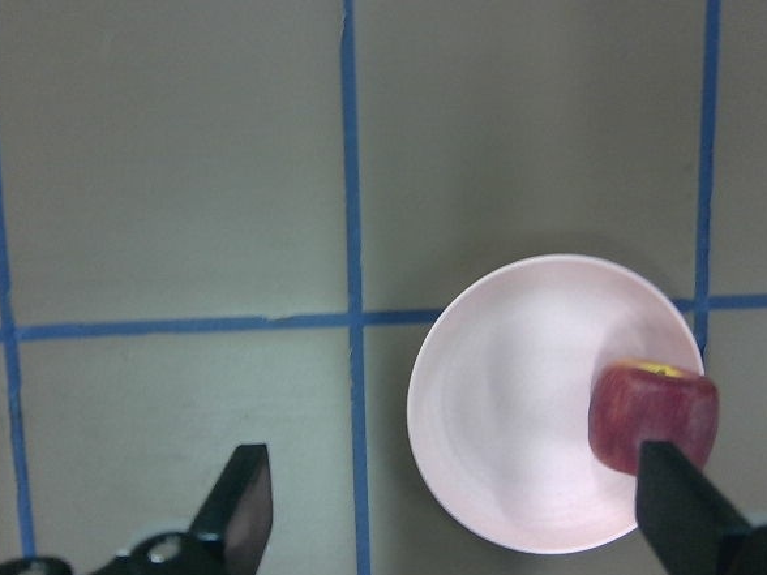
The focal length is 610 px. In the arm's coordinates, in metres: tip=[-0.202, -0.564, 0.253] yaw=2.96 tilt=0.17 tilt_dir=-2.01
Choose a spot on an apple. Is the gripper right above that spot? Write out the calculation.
Apple: pixel (646, 400)
Spot straight below the gripper: (419, 354)
Offset right in the image ≈ 0.130 m
Offset up in the image ≈ -0.024 m
Image right, in the arm's axes = (cos(yaw), sin(yaw)) = (cos(2.96), sin(2.96)) = (-0.984, 0.181)
Image up, in the arm's axes = (-sin(yaw), cos(yaw)) = (-0.181, -0.984)
Move = offset right × image right + offset up × image up = 0.130 × (-0.984, 0.181) + (-0.024) × (-0.181, -0.984) = (-0.124, 0.047) m
Target = tip + move = (-0.202, -0.564) + (-0.124, 0.047) = (-0.326, -0.517) m
Distance to move = √((-0.124)² + 0.047²) = 0.133 m
Lined up (within 0.02 m)? 0.133 ≥ 0.02, so no
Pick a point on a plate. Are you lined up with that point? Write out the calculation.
Plate: pixel (511, 357)
Spot straight below the gripper: (419, 354)
Offset right in the image ≈ 0.064 m
Offset up in the image ≈ -0.007 m
Image right, in the arm's axes = (cos(yaw), sin(yaw)) = (cos(2.96), sin(2.96)) = (-0.984, 0.181)
Image up, in the arm's axes = (-sin(yaw), cos(yaw)) = (-0.181, -0.984)
Move = offset right × image right + offset up × image up = 0.064 × (-0.984, 0.181) + (-0.007) × (-0.181, -0.984) = (-0.062, 0.018) m
Target = tip + move = (-0.202, -0.564) + (-0.062, 0.018) = (-0.264, -0.546) m
Distance to move = √((-0.062)² + 0.018²) = 0.065 m
Lined up (within 0.02 m)? 0.065 ≥ 0.02, so no
